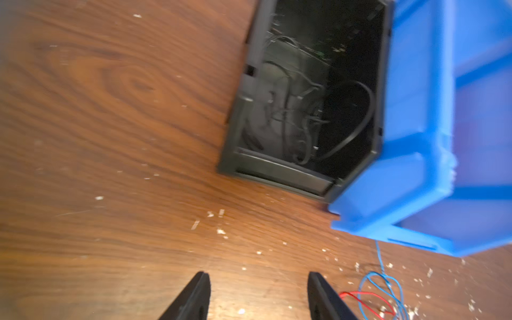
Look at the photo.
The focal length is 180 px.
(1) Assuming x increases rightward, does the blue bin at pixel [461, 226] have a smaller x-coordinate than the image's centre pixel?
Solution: no
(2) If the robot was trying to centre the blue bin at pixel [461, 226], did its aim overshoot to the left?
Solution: yes
